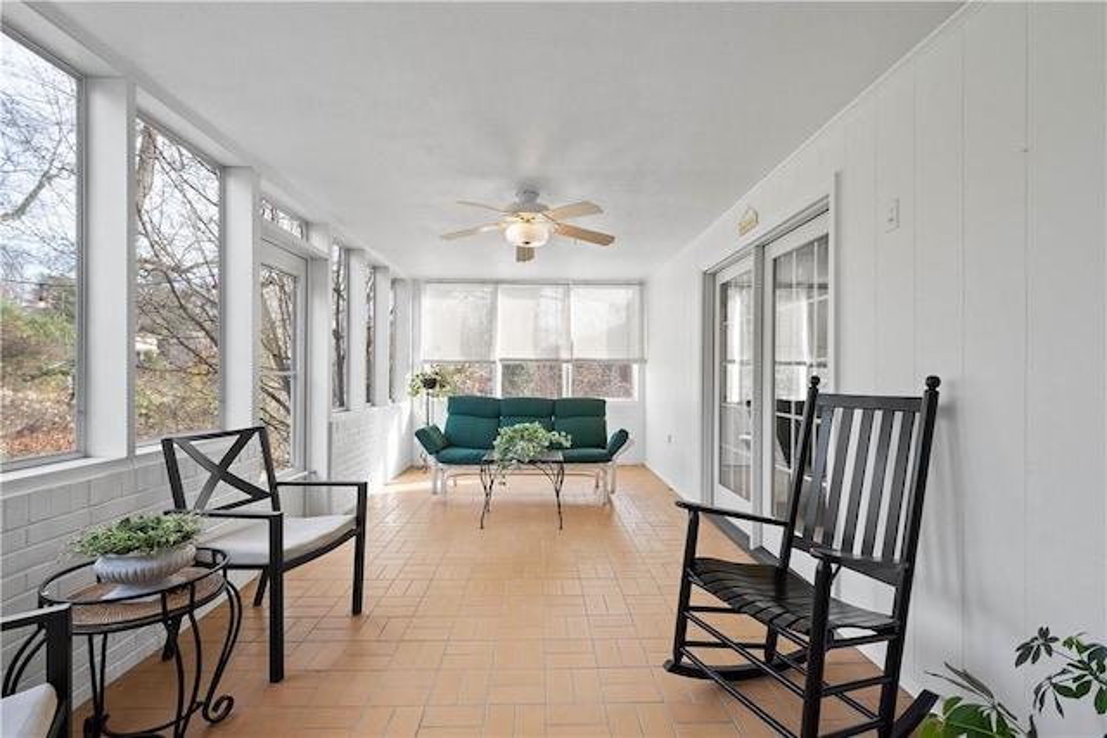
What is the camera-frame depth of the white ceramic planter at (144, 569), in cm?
163.1
